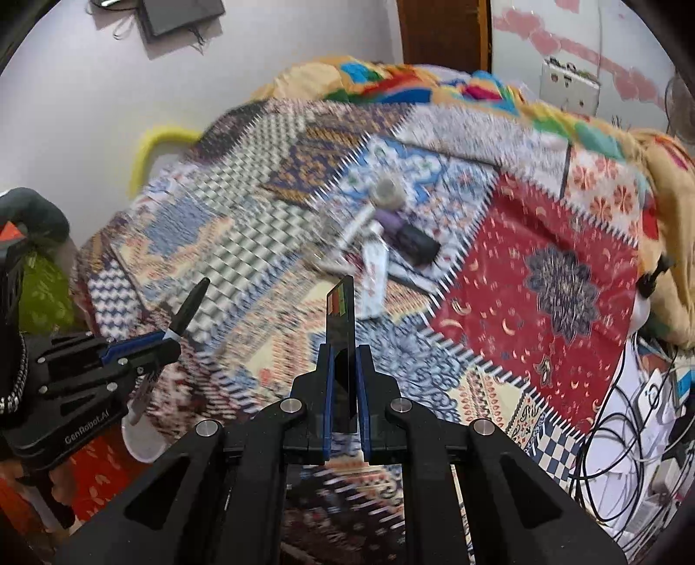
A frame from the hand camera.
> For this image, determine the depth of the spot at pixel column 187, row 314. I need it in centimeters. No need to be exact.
17 centimeters.
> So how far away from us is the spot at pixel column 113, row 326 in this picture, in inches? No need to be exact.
11 inches.
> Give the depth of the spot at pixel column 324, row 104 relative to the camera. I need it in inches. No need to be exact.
18 inches.
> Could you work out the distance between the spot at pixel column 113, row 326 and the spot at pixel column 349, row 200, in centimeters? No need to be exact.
38 centimeters.
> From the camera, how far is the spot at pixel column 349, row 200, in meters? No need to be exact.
0.33 meters.
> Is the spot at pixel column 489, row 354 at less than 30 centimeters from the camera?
Yep.
